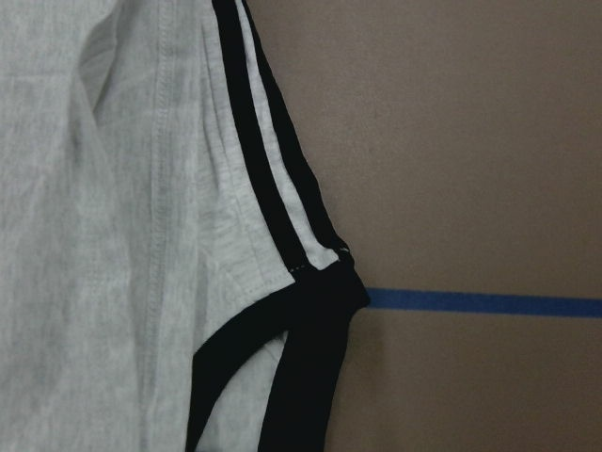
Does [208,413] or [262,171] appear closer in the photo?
[208,413]

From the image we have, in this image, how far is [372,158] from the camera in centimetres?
22.7

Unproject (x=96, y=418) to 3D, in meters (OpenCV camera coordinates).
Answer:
(-0.084, 0.080, 0.178)

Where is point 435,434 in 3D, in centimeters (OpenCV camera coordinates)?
(6.1, 9.6, 19.8)

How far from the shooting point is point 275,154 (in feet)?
0.708

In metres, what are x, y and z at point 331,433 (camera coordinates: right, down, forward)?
(0.013, 0.092, 0.192)

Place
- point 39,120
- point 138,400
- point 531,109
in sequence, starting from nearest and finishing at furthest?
point 138,400 → point 39,120 → point 531,109

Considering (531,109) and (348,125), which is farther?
(531,109)

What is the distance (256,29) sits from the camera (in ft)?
0.754

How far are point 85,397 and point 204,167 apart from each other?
0.113 metres

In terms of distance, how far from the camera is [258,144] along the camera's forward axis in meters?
0.216

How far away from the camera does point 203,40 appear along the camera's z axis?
224 mm

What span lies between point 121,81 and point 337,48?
0.114 meters

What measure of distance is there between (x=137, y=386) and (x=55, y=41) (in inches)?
6.75

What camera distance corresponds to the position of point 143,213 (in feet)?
0.661

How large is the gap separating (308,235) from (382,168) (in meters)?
0.056

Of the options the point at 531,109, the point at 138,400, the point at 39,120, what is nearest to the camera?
the point at 138,400

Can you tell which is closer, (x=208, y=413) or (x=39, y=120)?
(x=208, y=413)

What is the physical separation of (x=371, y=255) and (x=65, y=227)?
14.2 centimetres

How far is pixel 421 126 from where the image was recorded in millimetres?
237

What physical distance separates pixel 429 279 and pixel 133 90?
174 mm

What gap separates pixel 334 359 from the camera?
0.651ft

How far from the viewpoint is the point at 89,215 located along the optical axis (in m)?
0.196
